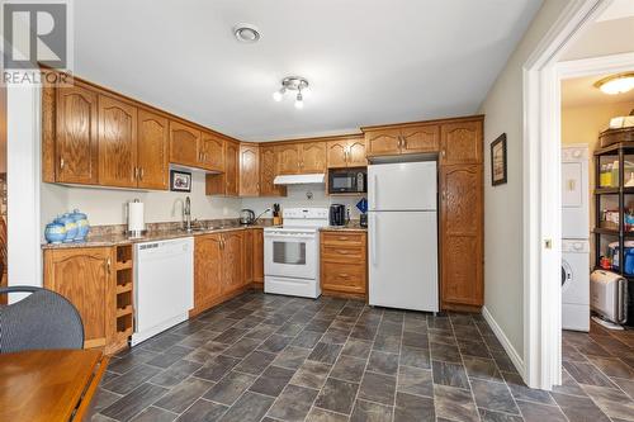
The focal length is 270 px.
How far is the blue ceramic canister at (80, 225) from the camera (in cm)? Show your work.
Edges: (78, 208), (82, 241)
Actual size: about 28.7 cm
Size in the image = sqrt((82 - 78)^2 + (241 - 208)^2) = 33 px
Distance = focal length * actual size / size in the image = 270 * 28.7 / 33 = 234.8 cm
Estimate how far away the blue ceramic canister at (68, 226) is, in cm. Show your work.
Edges: (63, 214), (73, 241)
Actual size: about 23.8 cm
Size in the image = sqrt((73 - 63)^2 + (241 - 214)^2) = 29 px
Distance = focal length * actual size / size in the image = 270 * 23.8 / 29 = 221.6 cm
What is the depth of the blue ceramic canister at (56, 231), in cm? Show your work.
Edges: (44, 233), (66, 233)
Actual size: about 16.9 cm
Size in the image = 66 - 44 = 22 px
Distance = focal length * actual size / size in the image = 270 * 16.9 / 22 = 207.4 cm
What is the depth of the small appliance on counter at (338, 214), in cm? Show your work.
Edges: (337, 203), (337, 226)
Actual size: about 32.4 cm
Size in the image = 226 - 203 = 23 px
Distance = focal length * actual size / size in the image = 270 * 32.4 / 23 = 380.3 cm
